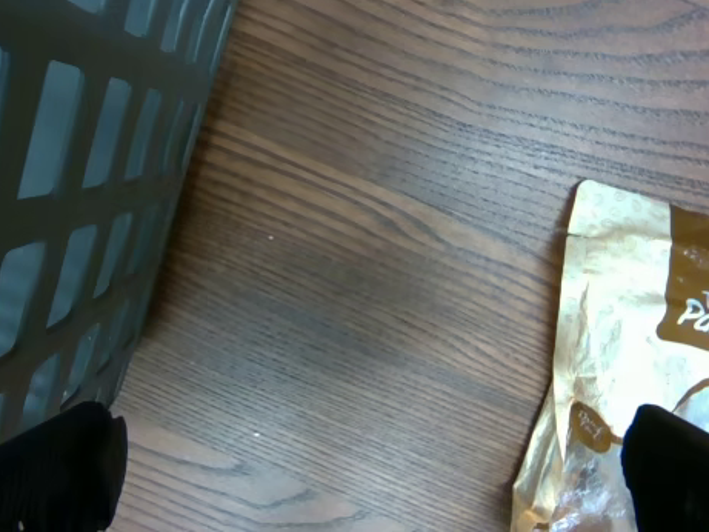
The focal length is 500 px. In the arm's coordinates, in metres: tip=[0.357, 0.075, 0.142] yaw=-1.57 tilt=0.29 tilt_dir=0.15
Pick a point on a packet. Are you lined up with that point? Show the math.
Packet: at (702, 332)
Going straight down, the gripper lands at: (369, 275)
Gap right in the image ≈ 0.154 m
Gap up in the image ≈ -0.021 m
Image right, in the arm's axes = (cos(yaw), sin(yaw)) = (cos(-1.57), sin(-1.57)) = (0.001, -1.000)
Image up, in the arm's axes = (-sin(yaw), cos(yaw)) = (1.000, 0.001)
Move = gap right × image right + gap up × image up = 0.154 × (0.001, -1.000) + (-0.021) × (1.000, 0.001) = (-0.021, -0.154) m
New position = tip + move = (0.357, 0.075) + (-0.021, -0.154) = (0.336, -0.079) m
Distance to move = √((-0.021)² + (-0.154)²) = 0.155 m
Lined up (within 0.02 m)? 0.155 ≥ 0.02, so no
